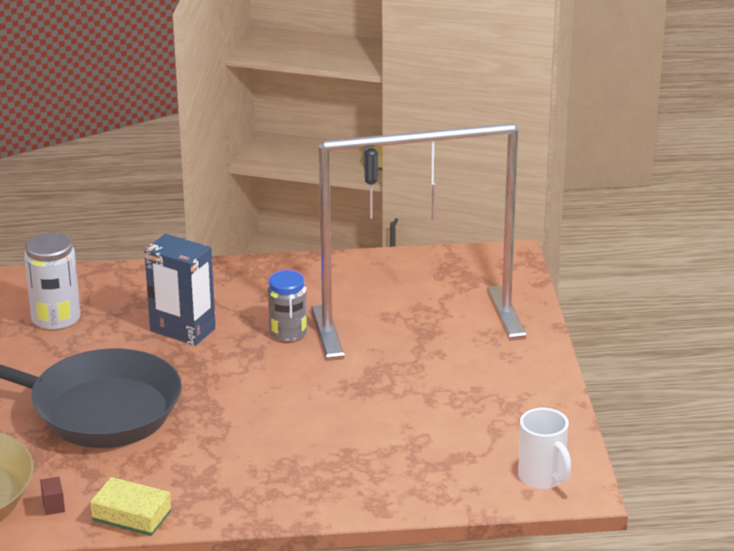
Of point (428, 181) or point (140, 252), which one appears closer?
point (428, 181)

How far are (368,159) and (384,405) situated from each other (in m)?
0.399

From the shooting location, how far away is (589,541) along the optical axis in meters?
4.174

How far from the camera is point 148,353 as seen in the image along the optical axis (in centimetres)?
323.7

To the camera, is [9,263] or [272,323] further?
[9,263]

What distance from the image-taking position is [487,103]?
3.793 metres

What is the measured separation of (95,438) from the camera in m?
3.059

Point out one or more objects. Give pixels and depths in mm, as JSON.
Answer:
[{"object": "pan", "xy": [103, 396], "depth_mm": 3204}, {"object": "jar", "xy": [287, 306], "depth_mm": 3299}]

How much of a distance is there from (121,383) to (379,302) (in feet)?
1.618

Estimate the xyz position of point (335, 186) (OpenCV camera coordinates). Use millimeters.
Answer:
(-68, -190, 4199)

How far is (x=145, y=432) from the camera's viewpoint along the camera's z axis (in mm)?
3093

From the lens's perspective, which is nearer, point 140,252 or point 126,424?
point 126,424

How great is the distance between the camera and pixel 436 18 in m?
3.729

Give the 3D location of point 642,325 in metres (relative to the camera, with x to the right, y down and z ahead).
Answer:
(0.684, 0.124, 4.889)

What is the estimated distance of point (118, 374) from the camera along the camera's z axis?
324.8cm

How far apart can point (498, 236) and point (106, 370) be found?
39.63 inches

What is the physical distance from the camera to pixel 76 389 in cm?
321.9

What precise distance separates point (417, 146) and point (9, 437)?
3.863 feet
